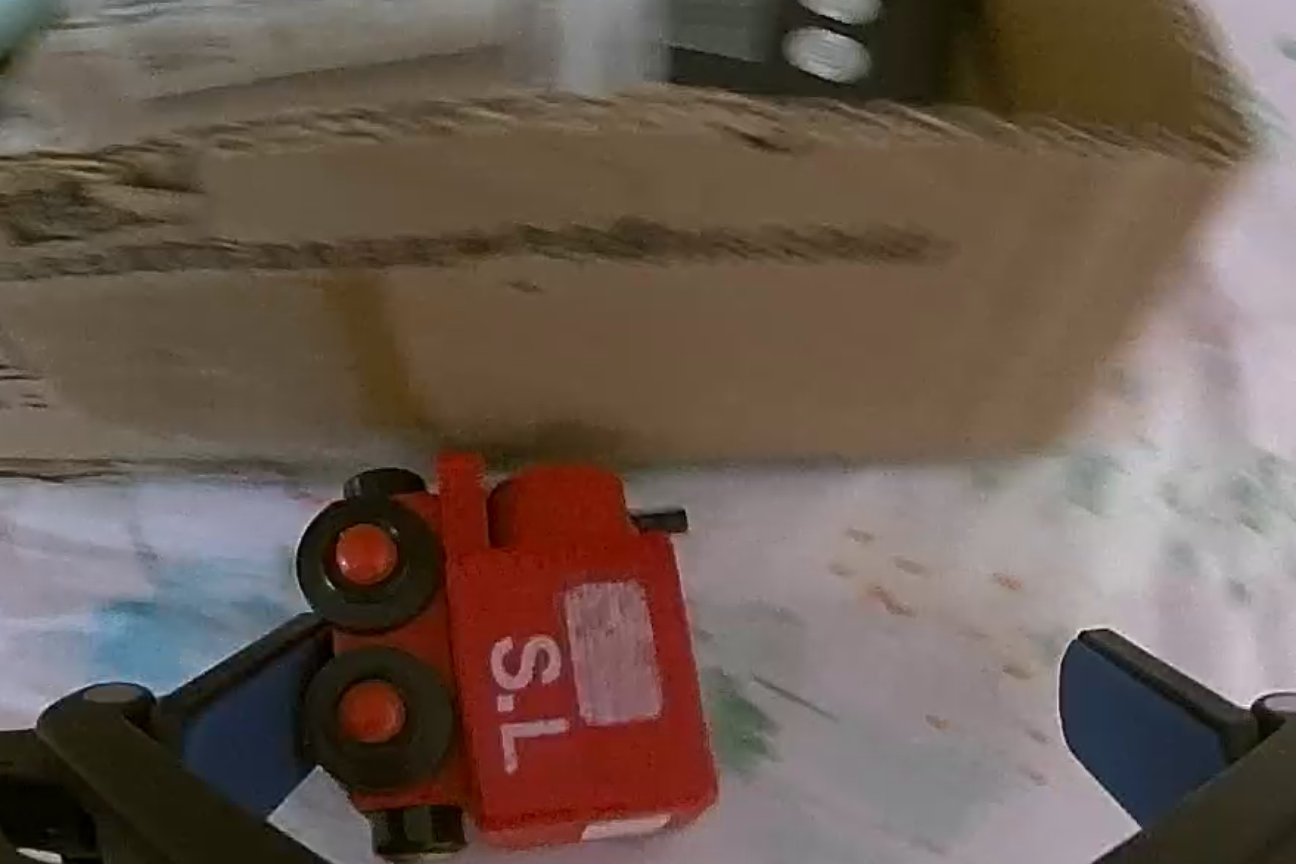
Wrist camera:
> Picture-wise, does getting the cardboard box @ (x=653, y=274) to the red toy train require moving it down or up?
Down.
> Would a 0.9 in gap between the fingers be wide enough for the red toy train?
No.
